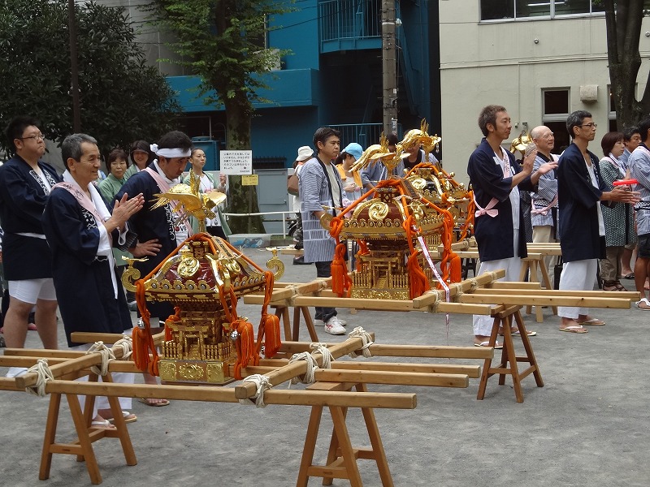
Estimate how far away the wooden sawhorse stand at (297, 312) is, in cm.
679.1
